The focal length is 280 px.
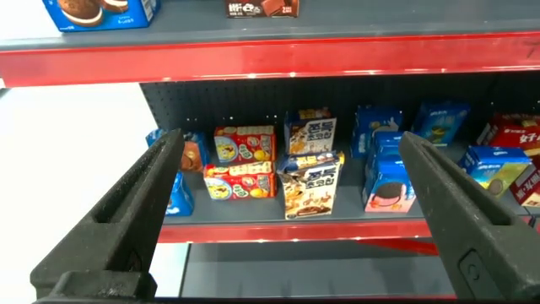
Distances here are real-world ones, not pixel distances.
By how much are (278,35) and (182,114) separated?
0.514 metres

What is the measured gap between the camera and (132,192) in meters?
0.091

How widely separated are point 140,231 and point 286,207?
0.513 meters

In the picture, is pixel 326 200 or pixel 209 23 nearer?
pixel 209 23

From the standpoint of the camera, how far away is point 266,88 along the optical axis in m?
0.691

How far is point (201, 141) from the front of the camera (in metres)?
0.675

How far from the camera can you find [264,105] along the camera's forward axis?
2.380 ft

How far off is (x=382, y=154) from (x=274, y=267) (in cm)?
57.0

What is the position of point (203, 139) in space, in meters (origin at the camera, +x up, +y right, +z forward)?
(0.043, -0.162, 0.693)

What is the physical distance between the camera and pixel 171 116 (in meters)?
0.759

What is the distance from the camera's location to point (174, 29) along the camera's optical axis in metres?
0.321

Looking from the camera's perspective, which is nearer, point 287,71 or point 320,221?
point 287,71

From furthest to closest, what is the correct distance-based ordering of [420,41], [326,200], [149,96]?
[149,96]
[326,200]
[420,41]

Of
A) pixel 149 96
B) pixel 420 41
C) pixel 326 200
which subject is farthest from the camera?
pixel 149 96

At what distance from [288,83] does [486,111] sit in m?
0.531

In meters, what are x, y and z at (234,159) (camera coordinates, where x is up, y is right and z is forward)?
(-0.005, -0.090, 0.744)

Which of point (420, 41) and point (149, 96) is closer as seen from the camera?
point (420, 41)

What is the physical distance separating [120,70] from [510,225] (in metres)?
0.352

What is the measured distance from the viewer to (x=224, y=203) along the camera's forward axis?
66.0cm

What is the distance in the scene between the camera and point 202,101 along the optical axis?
28.40 inches

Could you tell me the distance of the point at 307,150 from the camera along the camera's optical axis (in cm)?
67.3

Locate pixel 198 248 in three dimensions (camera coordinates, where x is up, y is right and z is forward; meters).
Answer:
(-0.327, -0.251, 0.998)

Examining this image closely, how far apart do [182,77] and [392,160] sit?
16.76 inches
